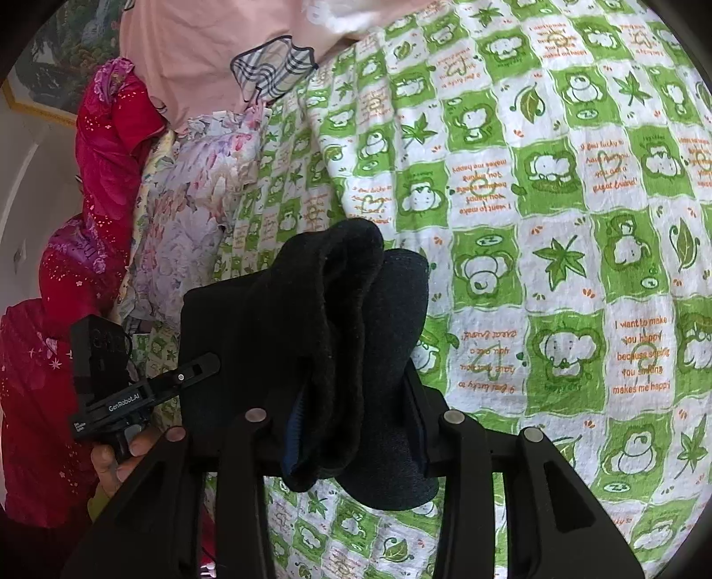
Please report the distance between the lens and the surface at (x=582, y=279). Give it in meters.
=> About 0.093 meters.
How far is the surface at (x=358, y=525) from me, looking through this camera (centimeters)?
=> About 13.9 centimeters.
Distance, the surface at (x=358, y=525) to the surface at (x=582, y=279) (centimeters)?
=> About 20.1 centimeters.
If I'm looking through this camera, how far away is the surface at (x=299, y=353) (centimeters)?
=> About 10.3 centimeters.
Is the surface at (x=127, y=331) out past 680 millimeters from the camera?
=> No.
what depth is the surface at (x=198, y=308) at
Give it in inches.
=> About 8.9 inches.
